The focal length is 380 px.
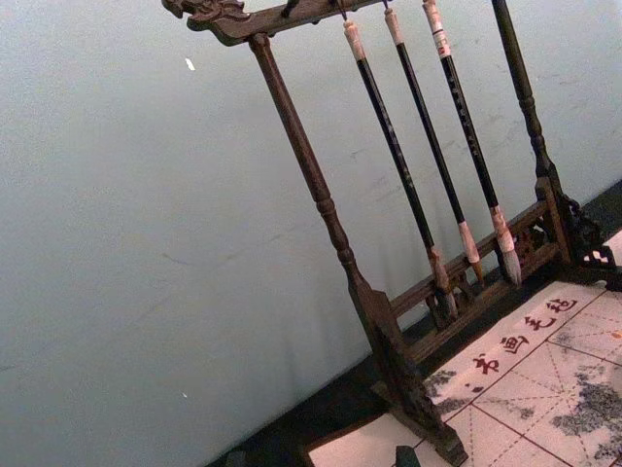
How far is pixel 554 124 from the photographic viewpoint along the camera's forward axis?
0.494 meters

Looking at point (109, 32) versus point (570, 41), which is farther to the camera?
point (570, 41)

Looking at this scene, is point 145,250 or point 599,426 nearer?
point 599,426

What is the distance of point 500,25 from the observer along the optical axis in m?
0.291

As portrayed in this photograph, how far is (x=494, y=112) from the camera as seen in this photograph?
459 mm

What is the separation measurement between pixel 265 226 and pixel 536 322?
250mm

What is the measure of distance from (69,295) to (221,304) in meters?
0.125

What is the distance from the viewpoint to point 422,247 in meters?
0.435

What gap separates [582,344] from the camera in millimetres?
284

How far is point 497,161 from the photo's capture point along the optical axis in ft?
1.529

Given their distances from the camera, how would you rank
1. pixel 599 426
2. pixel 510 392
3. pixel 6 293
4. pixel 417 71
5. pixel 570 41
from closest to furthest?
pixel 599 426 < pixel 510 392 < pixel 6 293 < pixel 417 71 < pixel 570 41

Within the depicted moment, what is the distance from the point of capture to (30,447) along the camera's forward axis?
31.5 centimetres

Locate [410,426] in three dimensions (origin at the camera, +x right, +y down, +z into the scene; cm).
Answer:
(7.3, 14.8, 28.4)

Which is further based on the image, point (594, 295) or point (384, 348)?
point (594, 295)

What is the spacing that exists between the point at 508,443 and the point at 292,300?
0.698ft

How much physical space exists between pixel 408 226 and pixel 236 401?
0.836 ft

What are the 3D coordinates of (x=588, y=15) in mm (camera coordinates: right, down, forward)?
(363, -279, 499)

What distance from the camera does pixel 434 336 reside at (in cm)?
29.3

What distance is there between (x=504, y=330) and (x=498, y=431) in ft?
0.312

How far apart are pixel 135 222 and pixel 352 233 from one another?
208 mm

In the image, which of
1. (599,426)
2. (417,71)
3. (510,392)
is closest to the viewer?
(599,426)

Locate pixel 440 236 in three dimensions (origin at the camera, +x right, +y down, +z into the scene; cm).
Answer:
(14.7, 1.1, 44.0)

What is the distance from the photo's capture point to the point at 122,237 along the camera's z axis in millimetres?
323
